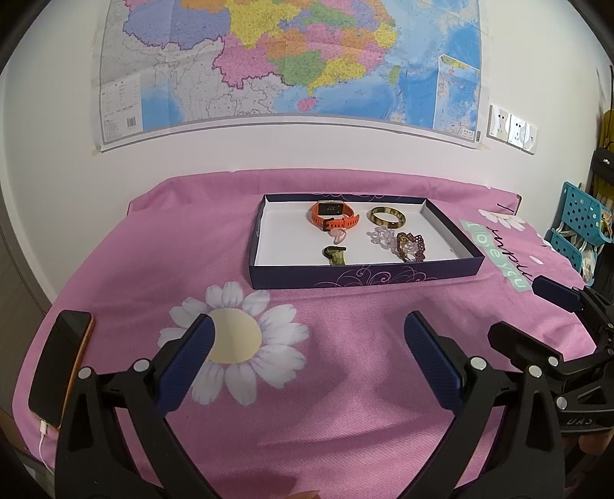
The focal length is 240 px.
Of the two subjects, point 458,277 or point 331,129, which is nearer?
point 458,277

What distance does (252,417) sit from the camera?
134mm

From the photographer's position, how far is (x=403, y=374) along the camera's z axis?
0.544 feet

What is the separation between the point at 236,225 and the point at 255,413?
27.6cm

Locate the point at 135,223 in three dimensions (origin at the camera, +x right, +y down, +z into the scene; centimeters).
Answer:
(-32.7, -4.6, 35.7)

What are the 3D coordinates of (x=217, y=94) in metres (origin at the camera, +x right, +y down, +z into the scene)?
(-0.175, -0.295, 0.361)

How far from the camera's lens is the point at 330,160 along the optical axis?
459mm

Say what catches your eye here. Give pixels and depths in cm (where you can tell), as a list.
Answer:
- pink pendant (339, 235): 32.6 cm
- shallow dark blue box (291, 277): 23.8 cm
- purple bead bracelet (410, 247)
- black phone (61, 364)
- orange watch (335, 215)
- green-gold bangle (386, 217)

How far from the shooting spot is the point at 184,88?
0.34 metres

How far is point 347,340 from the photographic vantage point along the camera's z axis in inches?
7.77

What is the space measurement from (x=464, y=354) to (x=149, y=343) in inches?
9.44

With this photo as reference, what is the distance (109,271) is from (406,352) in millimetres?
378

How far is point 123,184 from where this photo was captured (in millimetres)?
432

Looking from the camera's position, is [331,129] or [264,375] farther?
[331,129]

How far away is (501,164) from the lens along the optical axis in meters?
0.47

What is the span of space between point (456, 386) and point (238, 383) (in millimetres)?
156

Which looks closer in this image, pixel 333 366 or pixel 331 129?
pixel 333 366

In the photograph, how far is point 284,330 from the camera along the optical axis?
20.4 cm
